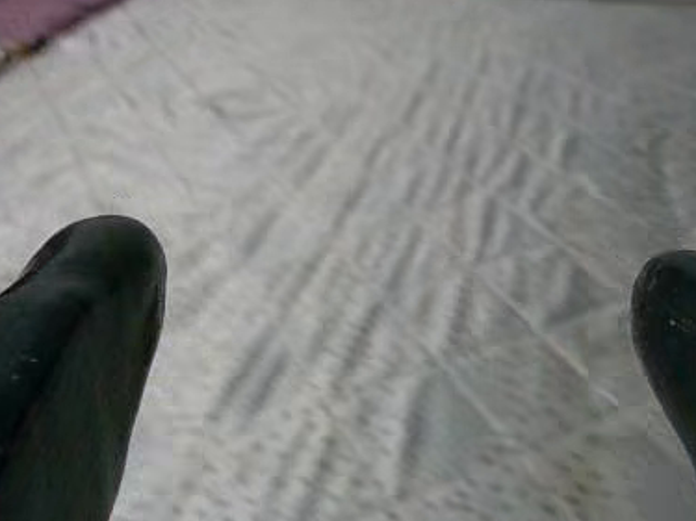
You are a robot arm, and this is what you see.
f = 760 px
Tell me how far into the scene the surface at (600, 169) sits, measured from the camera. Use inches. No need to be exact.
The surface at (600, 169) sits about 33 in away.
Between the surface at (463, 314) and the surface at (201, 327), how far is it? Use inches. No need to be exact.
Around 9 in.
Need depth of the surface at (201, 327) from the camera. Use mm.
The camera is 653 mm from the surface at (201, 327).
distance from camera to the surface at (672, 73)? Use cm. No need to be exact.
About 104 cm.
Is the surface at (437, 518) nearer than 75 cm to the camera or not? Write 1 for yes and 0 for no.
1
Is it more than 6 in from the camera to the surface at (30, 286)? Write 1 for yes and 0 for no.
0
